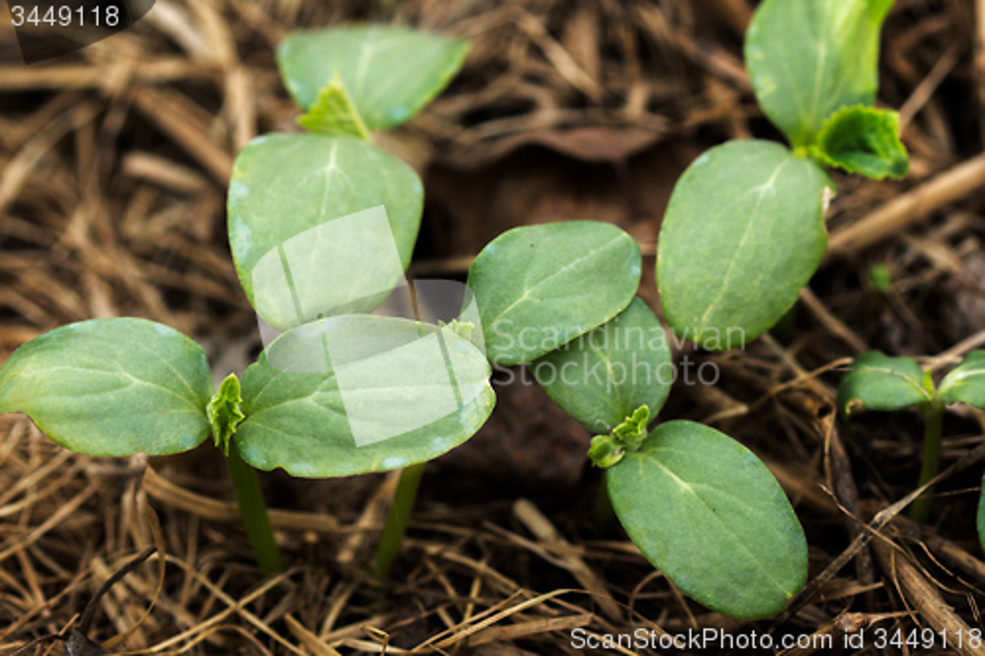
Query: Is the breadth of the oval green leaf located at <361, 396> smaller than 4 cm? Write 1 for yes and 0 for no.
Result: 1
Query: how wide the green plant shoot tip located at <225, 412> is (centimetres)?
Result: 0.6
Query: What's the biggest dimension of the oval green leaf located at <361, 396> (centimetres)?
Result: 3.9
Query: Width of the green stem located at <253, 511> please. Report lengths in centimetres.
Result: 0.4
